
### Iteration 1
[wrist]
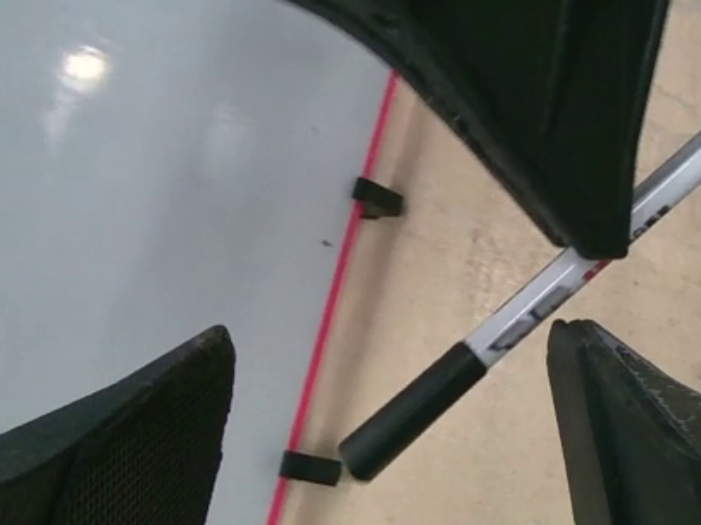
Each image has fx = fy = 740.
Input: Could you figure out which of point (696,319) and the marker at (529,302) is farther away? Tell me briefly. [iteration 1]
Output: Point (696,319) sits farther back.

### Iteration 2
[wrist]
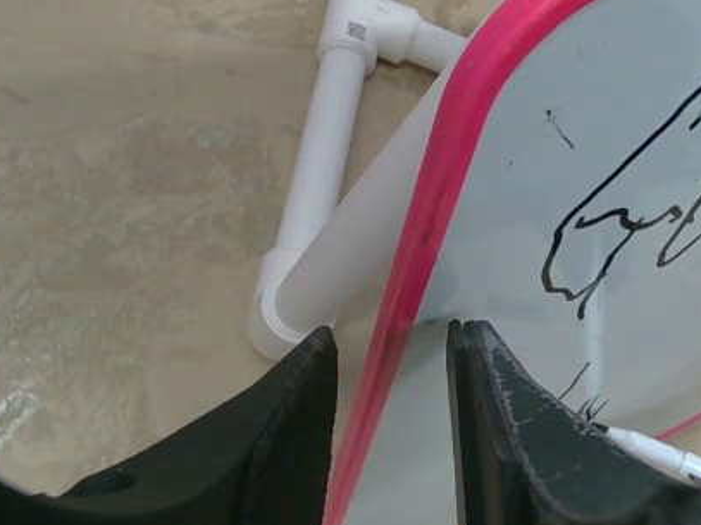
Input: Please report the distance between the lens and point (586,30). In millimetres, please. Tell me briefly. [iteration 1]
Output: The depth is 158 millimetres.
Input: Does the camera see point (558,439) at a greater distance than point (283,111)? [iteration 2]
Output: no
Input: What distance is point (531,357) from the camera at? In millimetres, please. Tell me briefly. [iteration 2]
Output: 186 millimetres.
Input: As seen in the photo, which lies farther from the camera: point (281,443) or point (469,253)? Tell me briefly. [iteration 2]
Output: Point (469,253) sits farther back.
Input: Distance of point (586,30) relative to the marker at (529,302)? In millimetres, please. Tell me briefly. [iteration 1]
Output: Approximately 67 millimetres.
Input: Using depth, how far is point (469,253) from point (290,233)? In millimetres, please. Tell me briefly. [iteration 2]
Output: approx 238 millimetres
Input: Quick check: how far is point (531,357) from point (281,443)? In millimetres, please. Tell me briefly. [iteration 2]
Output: Best guess: 108 millimetres.
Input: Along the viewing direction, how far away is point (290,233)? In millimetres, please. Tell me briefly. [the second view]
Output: It's roughly 365 millimetres from the lens.
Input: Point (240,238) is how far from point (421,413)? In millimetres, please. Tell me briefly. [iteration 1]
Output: About 209 millimetres.
